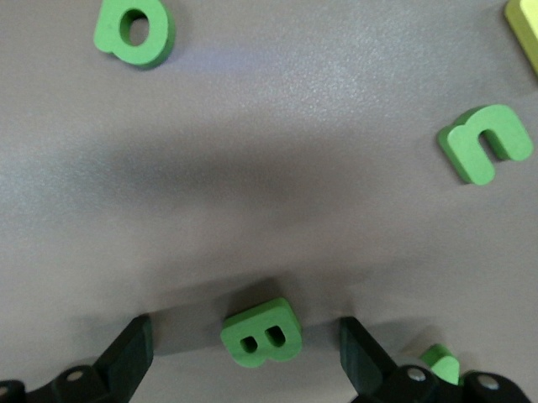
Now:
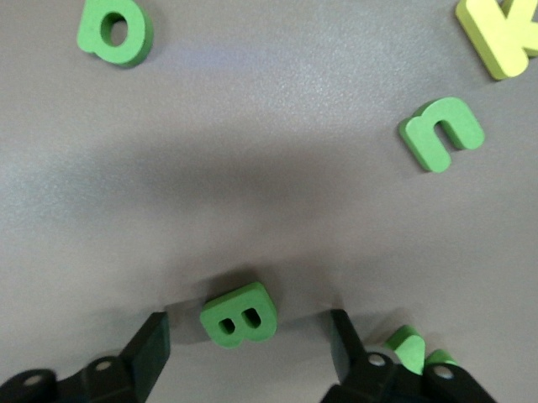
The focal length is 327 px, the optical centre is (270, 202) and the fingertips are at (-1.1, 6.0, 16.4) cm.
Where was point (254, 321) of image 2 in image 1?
[278, 339]
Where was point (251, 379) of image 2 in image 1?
[270, 396]
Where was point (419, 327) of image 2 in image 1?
[452, 347]
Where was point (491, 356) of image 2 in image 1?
[528, 378]
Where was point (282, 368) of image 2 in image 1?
[305, 388]
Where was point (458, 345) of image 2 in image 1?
[493, 366]
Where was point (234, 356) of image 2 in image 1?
[254, 374]
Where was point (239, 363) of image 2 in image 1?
[260, 382]
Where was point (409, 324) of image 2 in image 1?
[441, 343]
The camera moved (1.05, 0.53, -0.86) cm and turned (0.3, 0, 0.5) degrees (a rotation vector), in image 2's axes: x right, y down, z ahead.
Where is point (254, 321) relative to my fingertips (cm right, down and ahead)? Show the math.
Same point in image 1: (278, 339)
Lens distortion: small
With the camera's turn undone = (278, 339) rotated by (-0.3, 0, -0.5) degrees = (279, 341)
Parallax in x = 279 - 254 = 25 px
Pixels from centre = 279 - 270 = 9 px
Depth = (focal length × move right - pixels from centre × move ahead) / parallax = (327 × 1.05 - 9 × (-0.86)) / 25 = (343.35 - (-7.74)) / 25 = 351.09 / 25 = 14.0 cm
Right of the camera = (x - centre x) × depth / focal length = (254 - 270) × 14.0 / 327 = -0.7 cm
Down from the camera = (y - centre y) × depth / focal length = (321 - 202) × 14.0 / 327 = 5.1 cm
Offset = (right, down, depth) - fingertips = (-0.7, 5.1, 14.0) - (-1.1, 6.0, 16.4) = (0.4, -0.9, -2.4) cm
Between the fingers? maybe
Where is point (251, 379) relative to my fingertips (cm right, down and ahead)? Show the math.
Same point in image 1: (270, 396)
Lens distortion: small
With the camera's turn undone = (270, 396) rotated by (-0.3, 0, -0.5) degrees = (272, 398)
Parallax in x = 272 - 251 = 21 px
Pixels from centre = 272 - 270 = 2 px
Depth = (focal length × move right - pixels from centre × move ahead) / parallax = (327 × 1.05 - 2 × (-0.86)) / 21 = (343.35 - (-1.72)) / 21 = 345.07 / 21 = 16.4 cm
Right of the camera = (x - centre x) × depth / focal length = (251 - 270) × 16.4 / 327 = -1.0 cm
Down from the camera = (y - centre y) × depth / focal length = (379 - 202) × 16.4 / 327 = 8.9 cm
Offset = (right, down, depth) - fingertips = (-1.0, 8.9, 16.4) - (-1.1, 6.0, 16.4) = (0.1, 2.9, 0.0) cm
Between the fingers? no
